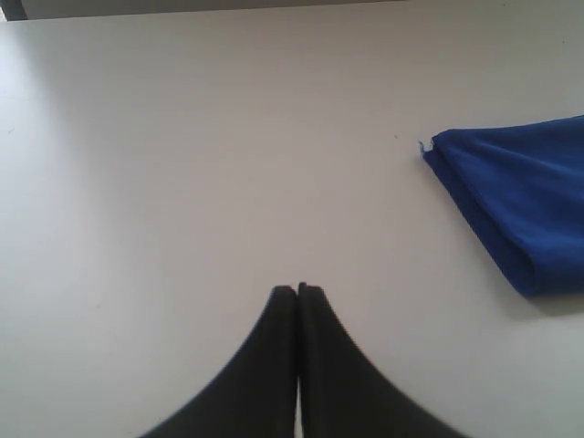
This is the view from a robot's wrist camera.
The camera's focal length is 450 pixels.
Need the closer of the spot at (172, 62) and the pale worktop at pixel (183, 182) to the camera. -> The pale worktop at pixel (183, 182)
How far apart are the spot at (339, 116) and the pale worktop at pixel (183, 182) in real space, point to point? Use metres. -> Approx. 0.167 metres
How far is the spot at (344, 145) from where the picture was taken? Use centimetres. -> Approx. 39.6 centimetres
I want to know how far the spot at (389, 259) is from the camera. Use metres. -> Approx. 0.295 metres
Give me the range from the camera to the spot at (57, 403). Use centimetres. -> Approx. 22.4 centimetres
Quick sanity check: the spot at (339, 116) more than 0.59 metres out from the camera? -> No
